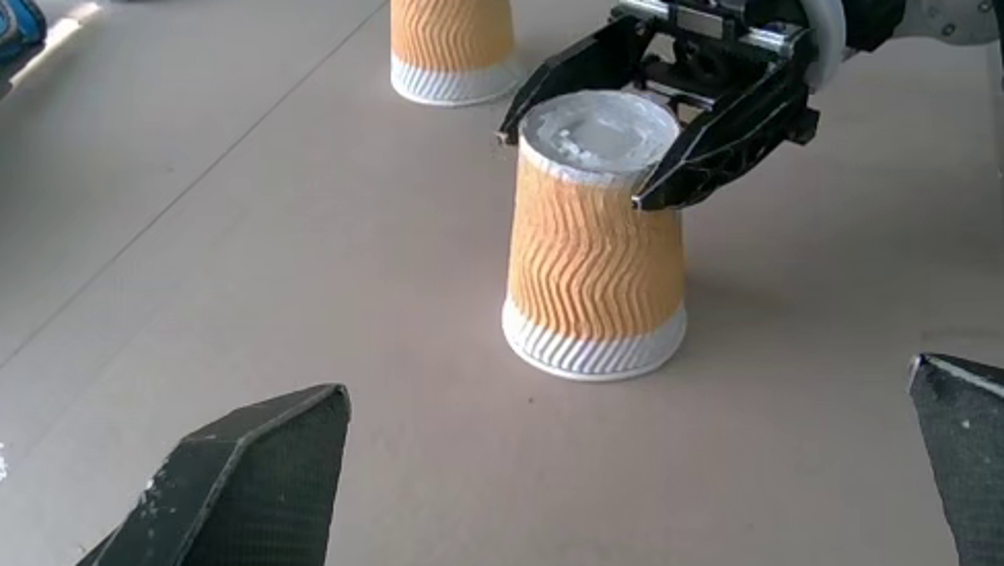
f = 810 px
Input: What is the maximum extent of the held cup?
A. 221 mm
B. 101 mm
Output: B. 101 mm
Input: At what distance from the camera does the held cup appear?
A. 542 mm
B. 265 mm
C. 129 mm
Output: B. 265 mm
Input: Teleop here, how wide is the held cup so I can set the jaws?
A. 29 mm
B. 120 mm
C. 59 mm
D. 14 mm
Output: C. 59 mm
